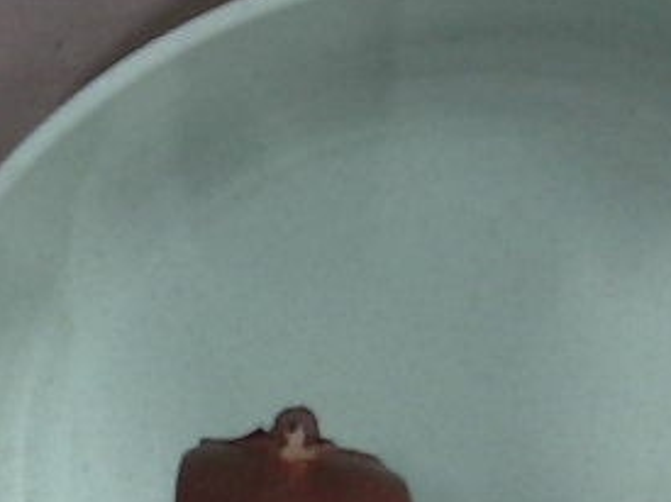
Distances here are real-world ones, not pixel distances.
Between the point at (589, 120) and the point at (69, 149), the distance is 8.1 centimeters.
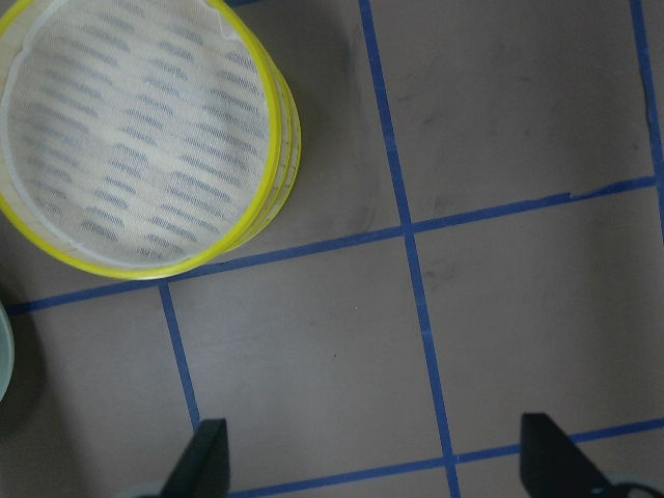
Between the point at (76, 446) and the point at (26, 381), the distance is 8.4 centimeters.
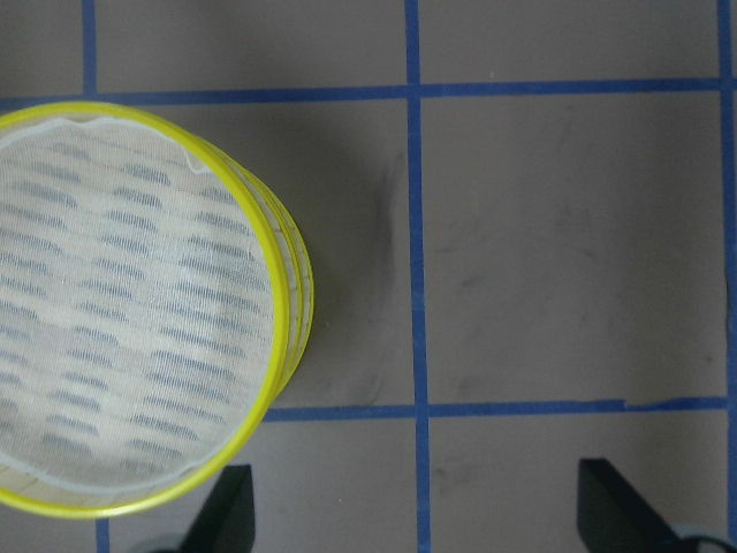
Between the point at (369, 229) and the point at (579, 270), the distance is 16.2 centimeters.
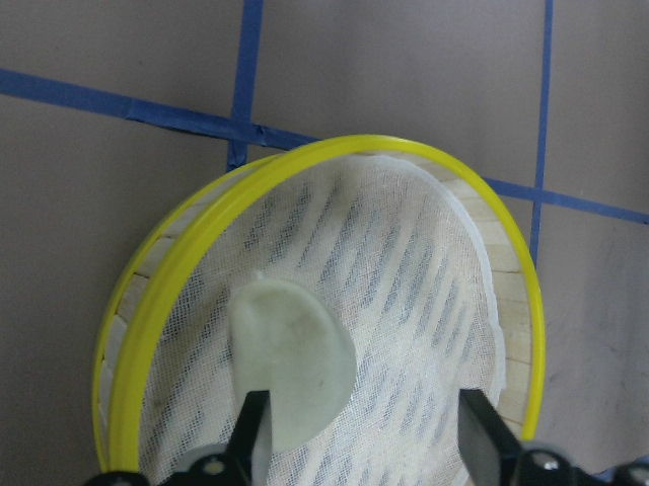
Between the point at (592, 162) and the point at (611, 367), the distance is 18.6 centimeters.
